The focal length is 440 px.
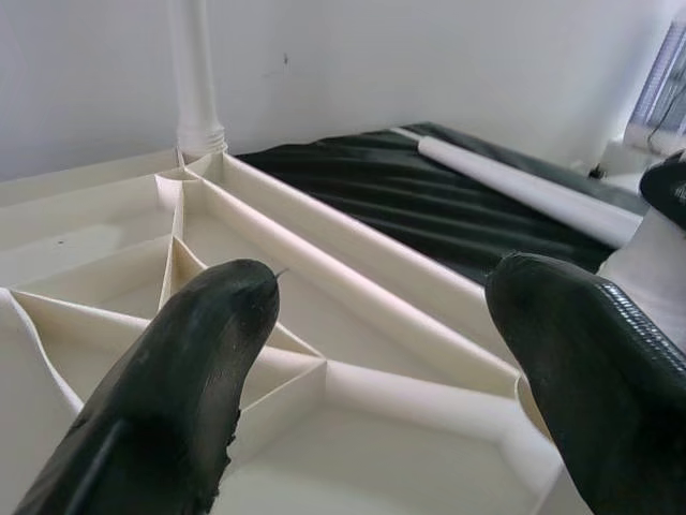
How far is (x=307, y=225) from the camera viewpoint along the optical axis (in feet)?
1.361

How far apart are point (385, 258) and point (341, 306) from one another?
0.183 ft

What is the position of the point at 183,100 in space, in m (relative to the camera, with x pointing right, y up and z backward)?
(-0.179, 0.174, -0.469)

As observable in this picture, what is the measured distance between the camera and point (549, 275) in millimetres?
82

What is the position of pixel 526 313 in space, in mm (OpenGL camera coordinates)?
(36, -11, -85)

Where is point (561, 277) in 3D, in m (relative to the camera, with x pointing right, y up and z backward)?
(0.040, -0.004, -0.079)

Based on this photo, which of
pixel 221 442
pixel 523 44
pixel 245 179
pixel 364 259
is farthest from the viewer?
pixel 523 44

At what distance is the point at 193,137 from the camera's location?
48.7cm

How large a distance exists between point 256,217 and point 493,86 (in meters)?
0.665

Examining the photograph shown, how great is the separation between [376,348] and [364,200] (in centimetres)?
26.4

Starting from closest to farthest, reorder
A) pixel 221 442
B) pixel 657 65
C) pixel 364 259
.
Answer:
1. pixel 221 442
2. pixel 364 259
3. pixel 657 65

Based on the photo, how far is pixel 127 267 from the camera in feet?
1.110

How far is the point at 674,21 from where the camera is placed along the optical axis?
1158 mm

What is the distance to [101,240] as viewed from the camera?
1.279 feet

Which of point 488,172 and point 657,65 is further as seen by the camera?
point 657,65

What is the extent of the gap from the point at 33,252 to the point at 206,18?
291 millimetres

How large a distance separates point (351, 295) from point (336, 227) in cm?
8.2

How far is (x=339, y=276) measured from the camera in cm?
33.6

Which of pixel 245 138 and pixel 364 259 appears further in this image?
pixel 245 138

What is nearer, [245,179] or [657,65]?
[245,179]

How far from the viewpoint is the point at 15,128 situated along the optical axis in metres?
0.384

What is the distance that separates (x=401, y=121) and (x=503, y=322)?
0.736m

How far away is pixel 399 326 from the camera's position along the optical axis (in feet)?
1.005
